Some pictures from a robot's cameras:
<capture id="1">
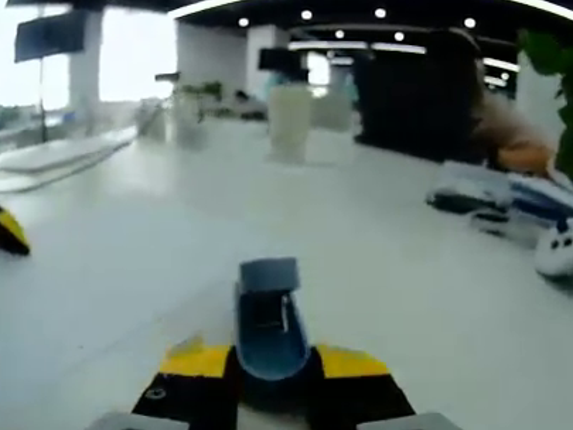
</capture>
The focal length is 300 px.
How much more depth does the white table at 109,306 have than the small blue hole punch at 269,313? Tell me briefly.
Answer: Roughly 25 mm farther from the camera.
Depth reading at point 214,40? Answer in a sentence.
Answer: It's about 5263 mm away.
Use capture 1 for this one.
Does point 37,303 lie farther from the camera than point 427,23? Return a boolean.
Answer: false
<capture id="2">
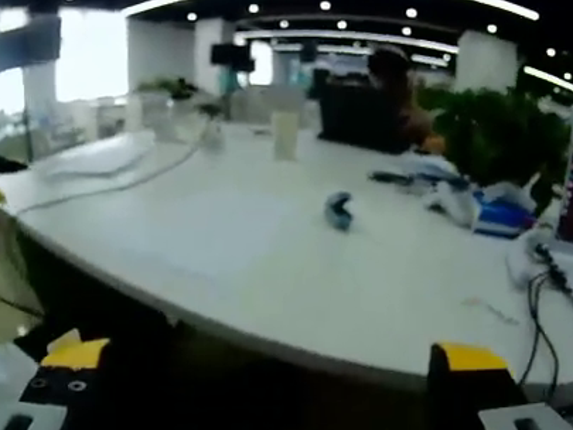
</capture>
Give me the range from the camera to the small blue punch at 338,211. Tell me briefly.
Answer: Somewhere near 469 mm.
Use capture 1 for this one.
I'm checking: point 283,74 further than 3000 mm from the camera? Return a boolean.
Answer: true
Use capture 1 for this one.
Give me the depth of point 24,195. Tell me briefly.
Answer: Around 291 mm.
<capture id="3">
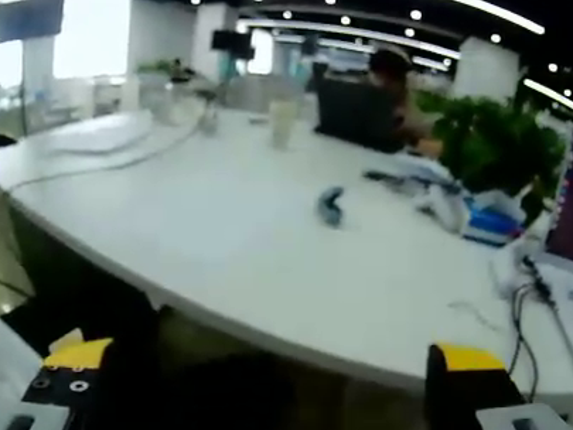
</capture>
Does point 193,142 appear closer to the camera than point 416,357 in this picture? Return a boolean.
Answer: false
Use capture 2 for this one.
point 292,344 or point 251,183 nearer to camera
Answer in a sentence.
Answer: The nearer one is point 292,344.
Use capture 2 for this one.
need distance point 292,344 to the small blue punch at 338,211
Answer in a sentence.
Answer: They're about 262 mm apart.
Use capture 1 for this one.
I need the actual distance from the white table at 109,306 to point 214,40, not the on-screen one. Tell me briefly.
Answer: Estimated: 6409 mm.
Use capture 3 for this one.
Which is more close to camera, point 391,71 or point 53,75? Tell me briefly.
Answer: Point 391,71, by the look of it.
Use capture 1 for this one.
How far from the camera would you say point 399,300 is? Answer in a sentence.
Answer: Its depth is about 171 mm.
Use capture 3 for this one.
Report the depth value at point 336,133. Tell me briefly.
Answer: 1088 mm or so.
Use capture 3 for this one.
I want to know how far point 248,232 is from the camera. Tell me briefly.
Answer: Somewhere near 405 mm.
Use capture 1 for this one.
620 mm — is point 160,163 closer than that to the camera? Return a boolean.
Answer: true
